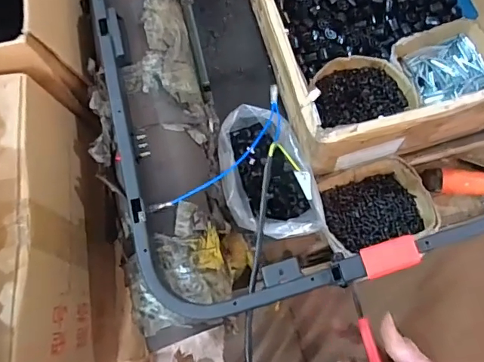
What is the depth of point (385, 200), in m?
0.65
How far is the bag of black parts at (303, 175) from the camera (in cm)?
64.7
